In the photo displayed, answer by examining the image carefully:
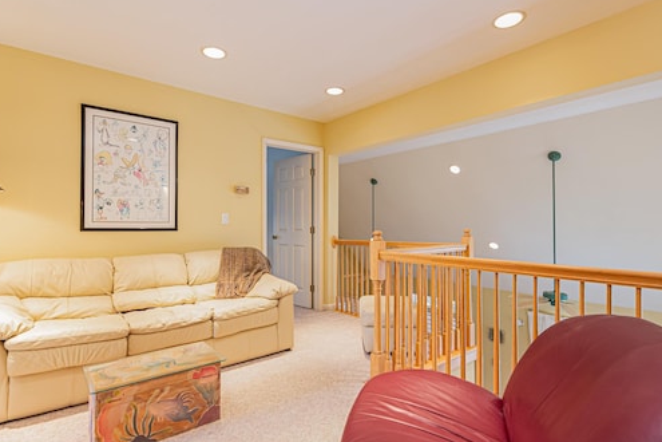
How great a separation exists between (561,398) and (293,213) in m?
4.04

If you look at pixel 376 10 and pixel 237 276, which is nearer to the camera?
pixel 376 10

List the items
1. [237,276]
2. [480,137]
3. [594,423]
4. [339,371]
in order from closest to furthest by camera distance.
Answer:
1. [594,423]
2. [339,371]
3. [237,276]
4. [480,137]

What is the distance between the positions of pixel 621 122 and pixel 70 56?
4710 mm

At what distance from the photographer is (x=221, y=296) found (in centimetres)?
300

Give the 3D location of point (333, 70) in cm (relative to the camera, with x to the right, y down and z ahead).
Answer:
(1, -132, 310)

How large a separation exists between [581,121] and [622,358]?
3159 millimetres

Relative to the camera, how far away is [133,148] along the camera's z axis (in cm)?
311

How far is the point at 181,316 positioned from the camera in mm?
2432

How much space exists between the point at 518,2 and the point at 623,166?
205cm

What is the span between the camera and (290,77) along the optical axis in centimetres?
323

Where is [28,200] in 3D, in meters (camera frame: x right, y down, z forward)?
(-2.39, -0.16, 2.63)

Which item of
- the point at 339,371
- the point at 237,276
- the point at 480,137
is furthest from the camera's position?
the point at 480,137

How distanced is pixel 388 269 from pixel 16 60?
3210 mm

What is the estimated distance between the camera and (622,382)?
83cm

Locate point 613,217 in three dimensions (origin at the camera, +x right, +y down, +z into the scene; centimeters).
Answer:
(277, -2, 345)

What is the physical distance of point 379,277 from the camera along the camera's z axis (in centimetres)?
225

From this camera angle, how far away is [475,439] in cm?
108

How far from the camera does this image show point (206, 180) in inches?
142

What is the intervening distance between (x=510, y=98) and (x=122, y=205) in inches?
135

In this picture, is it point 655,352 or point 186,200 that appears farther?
point 186,200

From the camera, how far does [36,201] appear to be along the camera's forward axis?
267cm

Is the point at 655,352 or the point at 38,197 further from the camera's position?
the point at 38,197
